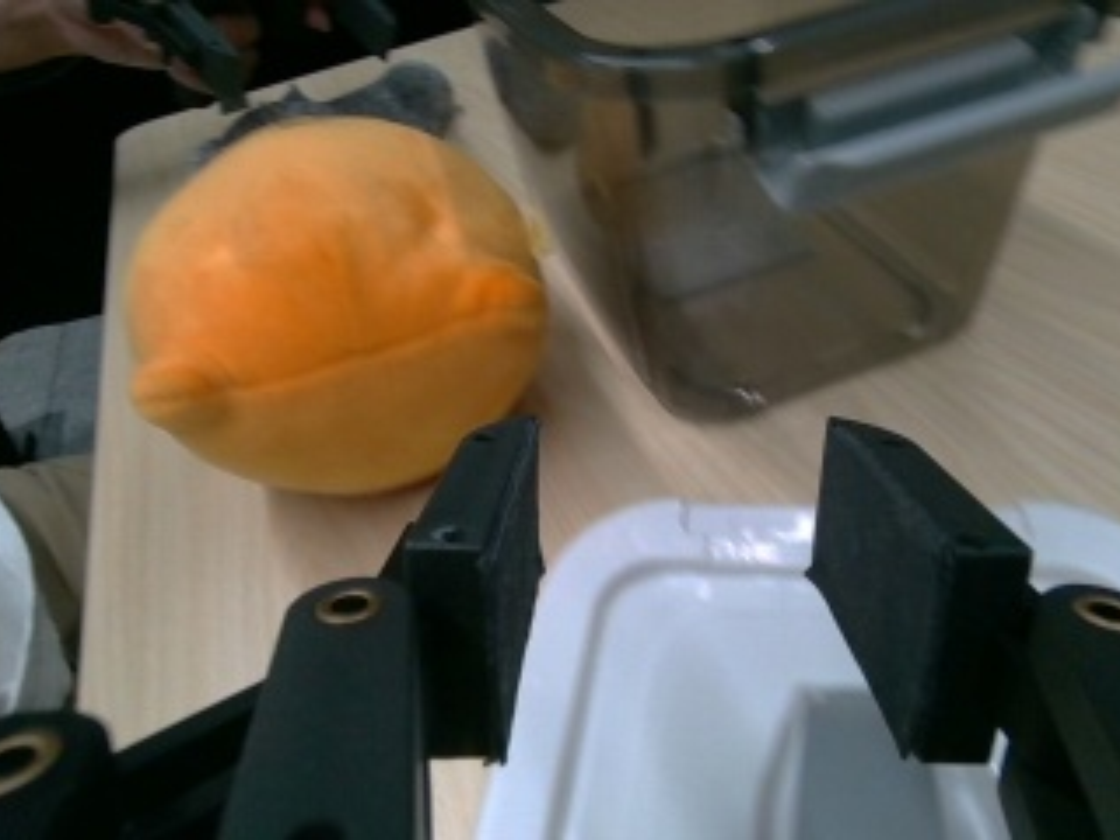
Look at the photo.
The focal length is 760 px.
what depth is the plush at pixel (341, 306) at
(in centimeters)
I'd say 19.8 cm.
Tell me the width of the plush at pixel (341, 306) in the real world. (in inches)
I'd estimate 4.5 in.
